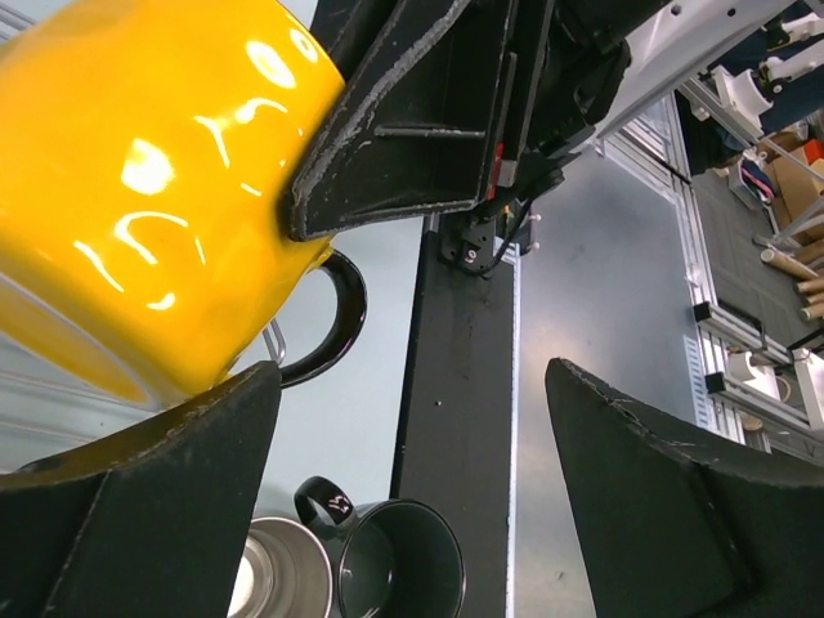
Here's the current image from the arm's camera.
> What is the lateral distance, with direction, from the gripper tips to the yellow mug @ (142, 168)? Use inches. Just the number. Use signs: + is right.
-2.1
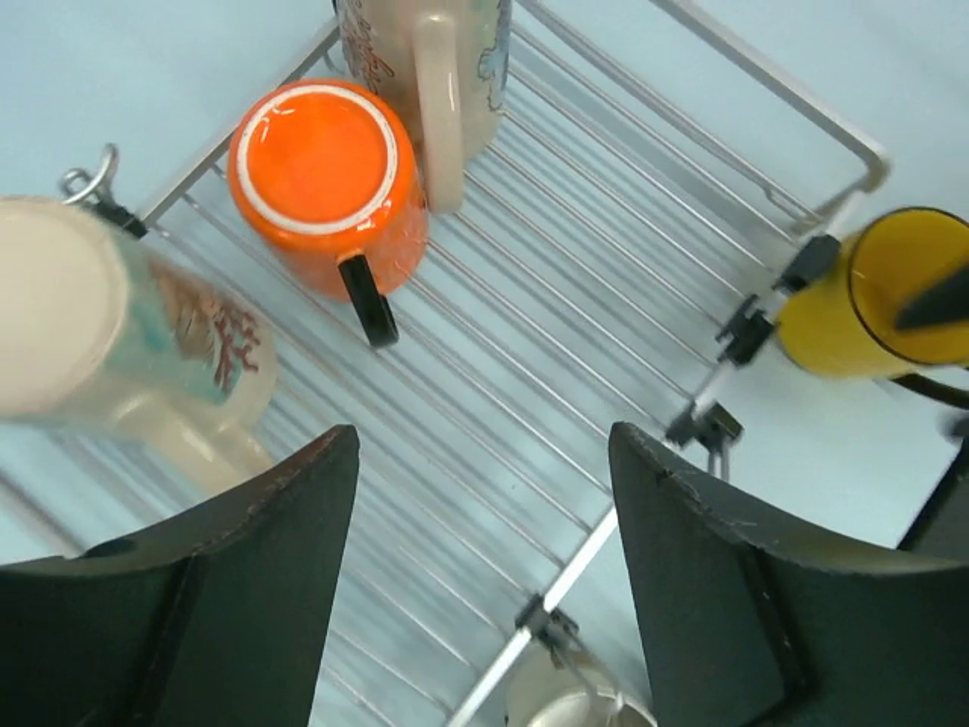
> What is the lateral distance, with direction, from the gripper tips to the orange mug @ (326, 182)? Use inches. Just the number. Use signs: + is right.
-2.8
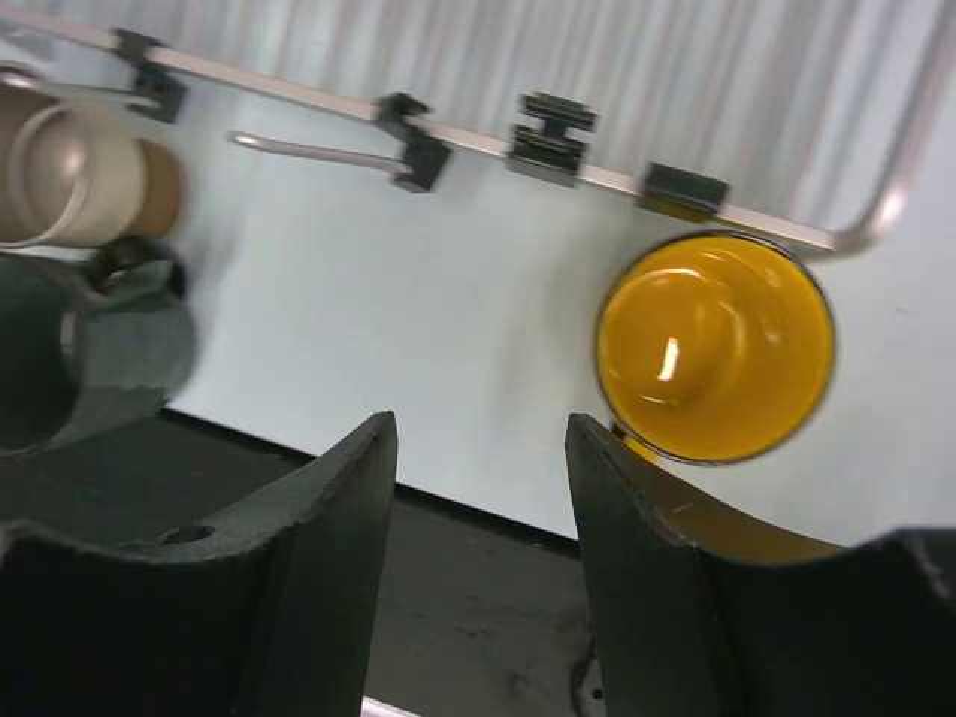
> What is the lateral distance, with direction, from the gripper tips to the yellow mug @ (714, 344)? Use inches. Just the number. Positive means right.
+4.5
